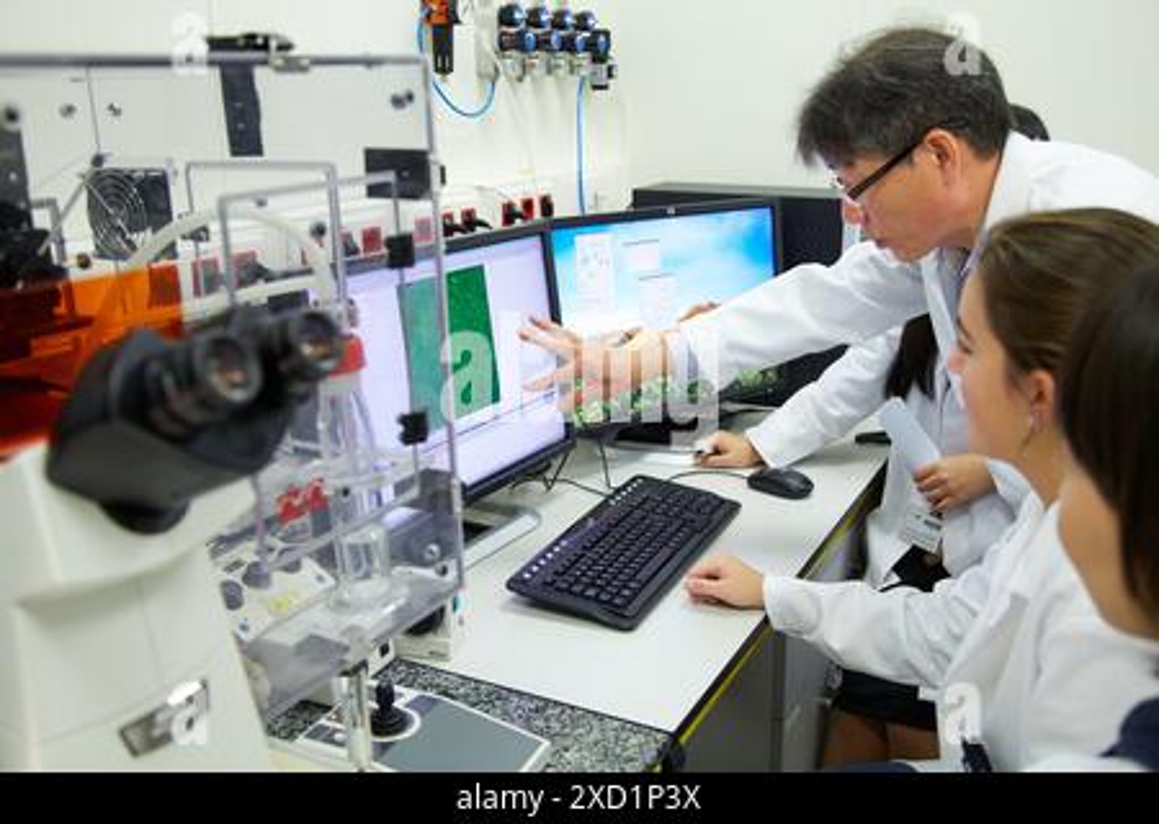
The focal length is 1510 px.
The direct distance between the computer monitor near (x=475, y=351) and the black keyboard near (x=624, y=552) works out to 1.1 ft.
